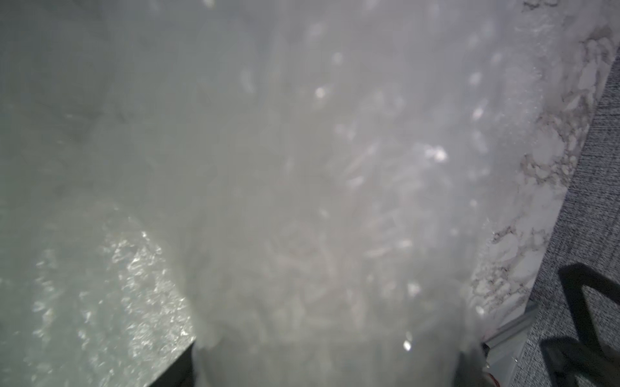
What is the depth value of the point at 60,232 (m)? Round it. 0.12
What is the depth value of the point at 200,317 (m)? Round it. 0.16
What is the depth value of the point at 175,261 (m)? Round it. 0.15
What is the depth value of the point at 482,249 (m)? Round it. 0.33
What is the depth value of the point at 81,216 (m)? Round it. 0.12
